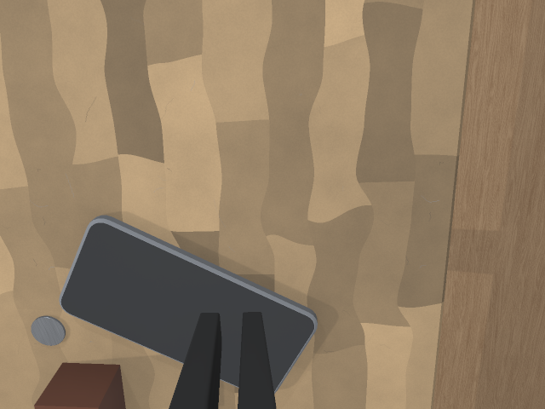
Has the block at x=83, y=388 got more than 60 cm of space between it and the camera?
Answer: no
Estimate the distance between the camera and the coin at x=48, y=331.
Answer: 32.9 cm
which is deeper the spot at pixel x=521, y=199 or the phone at x=172, y=296
Answer: the spot at pixel x=521, y=199
Quick one: depth of the spot at pixel x=301, y=308?
Answer: 30.9 cm
